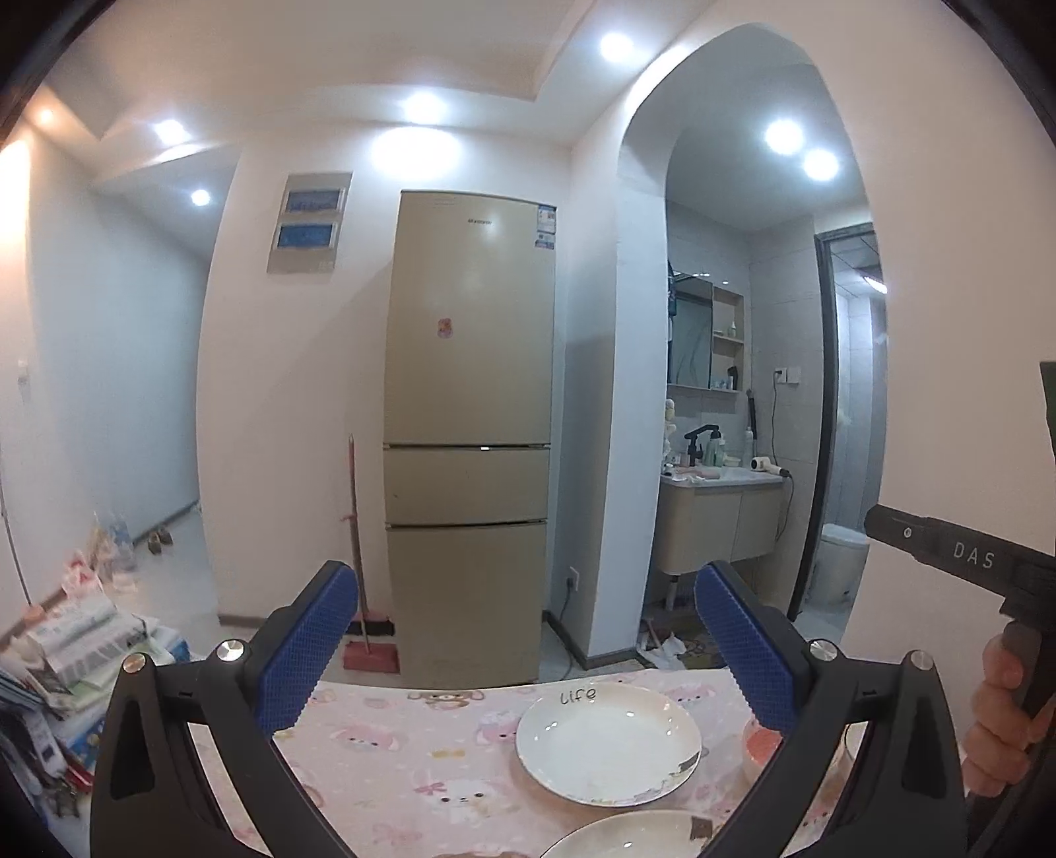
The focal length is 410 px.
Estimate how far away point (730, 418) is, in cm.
211.1
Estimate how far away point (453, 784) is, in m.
0.288
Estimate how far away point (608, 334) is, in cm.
143.8
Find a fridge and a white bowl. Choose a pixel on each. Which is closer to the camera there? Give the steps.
Fridge: at (470, 302), depth ≈ 115.4 cm
White bowl: at (595, 743), depth ≈ 35.8 cm
Compare the depths: 35.8 < 115.4
Closer: white bowl
